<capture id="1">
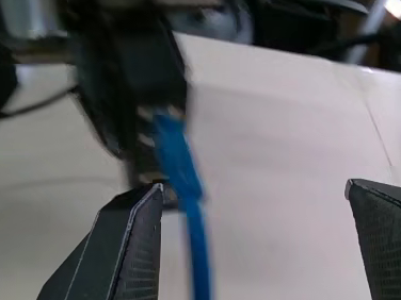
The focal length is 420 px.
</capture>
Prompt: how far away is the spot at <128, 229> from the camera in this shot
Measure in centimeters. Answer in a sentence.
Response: It's about 7.3 centimeters away.

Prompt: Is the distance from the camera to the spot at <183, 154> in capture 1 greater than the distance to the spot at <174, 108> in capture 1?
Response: No

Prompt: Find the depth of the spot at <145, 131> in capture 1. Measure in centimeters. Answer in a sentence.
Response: That's 15.4 centimeters.

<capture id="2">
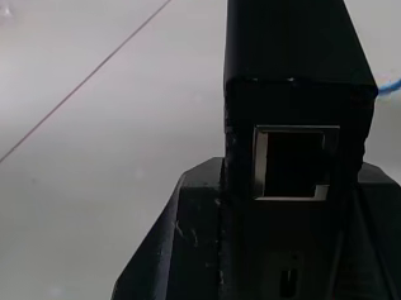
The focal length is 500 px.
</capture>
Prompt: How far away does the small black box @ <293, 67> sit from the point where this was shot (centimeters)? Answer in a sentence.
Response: It's 7.1 centimeters away.

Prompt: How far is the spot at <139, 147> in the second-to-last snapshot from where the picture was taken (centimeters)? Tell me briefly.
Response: About 15.7 centimeters from the camera.

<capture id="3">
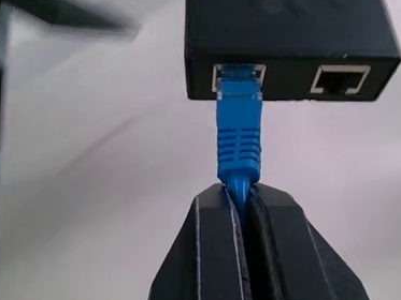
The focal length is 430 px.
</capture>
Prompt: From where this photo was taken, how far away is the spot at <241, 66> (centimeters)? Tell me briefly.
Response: Roughly 11.1 centimeters.

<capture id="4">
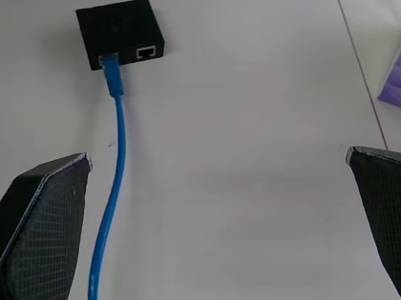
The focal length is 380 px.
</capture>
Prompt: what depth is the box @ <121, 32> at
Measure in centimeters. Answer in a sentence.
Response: The camera is 27.6 centimeters from the box @ <121, 32>.

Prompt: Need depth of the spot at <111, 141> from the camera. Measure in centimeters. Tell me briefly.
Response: Looks like 24.7 centimeters.

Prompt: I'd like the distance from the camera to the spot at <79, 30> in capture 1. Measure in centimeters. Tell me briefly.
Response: 17.9 centimeters.

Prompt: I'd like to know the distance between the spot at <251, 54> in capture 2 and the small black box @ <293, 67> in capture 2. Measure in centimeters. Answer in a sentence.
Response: They're about 0.7 centimeters apart.

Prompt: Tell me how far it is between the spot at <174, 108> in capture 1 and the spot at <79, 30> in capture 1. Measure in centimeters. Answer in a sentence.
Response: They're about 5.8 centimeters apart.

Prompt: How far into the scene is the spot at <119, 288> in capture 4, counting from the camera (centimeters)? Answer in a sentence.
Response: It's 20.2 centimeters away.

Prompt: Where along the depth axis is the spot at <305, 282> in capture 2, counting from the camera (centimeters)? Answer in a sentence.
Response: It's 8.5 centimeters away.

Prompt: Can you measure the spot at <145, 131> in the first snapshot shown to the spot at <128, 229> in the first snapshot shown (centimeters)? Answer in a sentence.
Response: It's about 8.3 centimeters.

